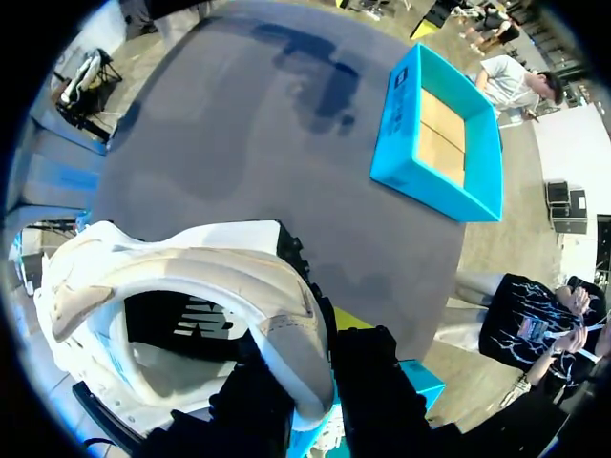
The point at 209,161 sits 32.1 centimeters from the camera.
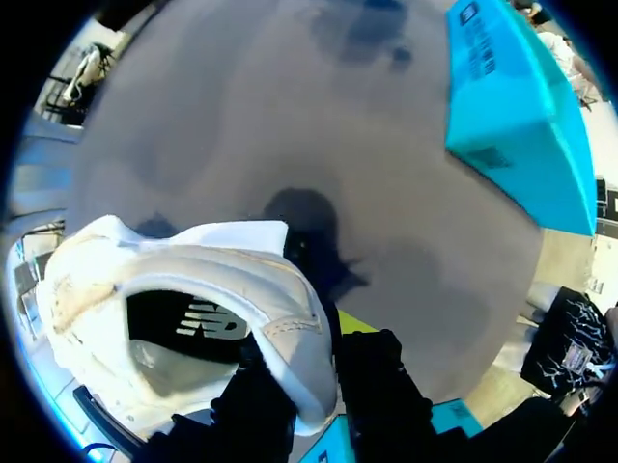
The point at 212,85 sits 15.4 centimeters from the camera.
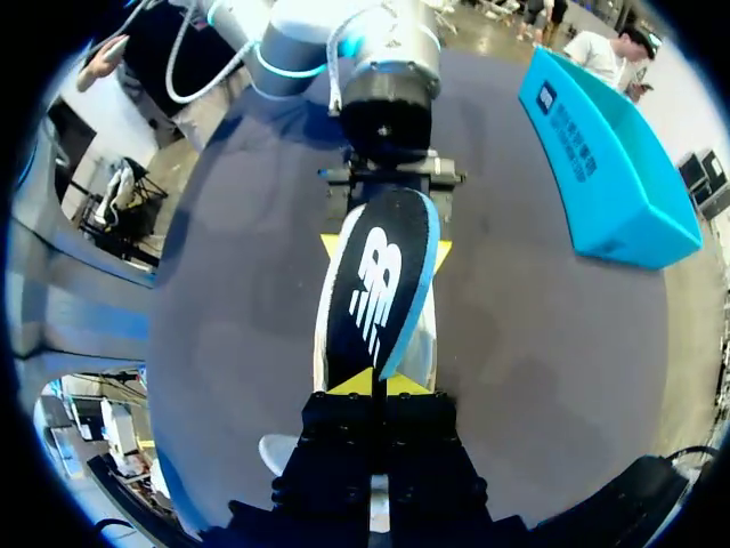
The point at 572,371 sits 21.1 centimeters from the camera.
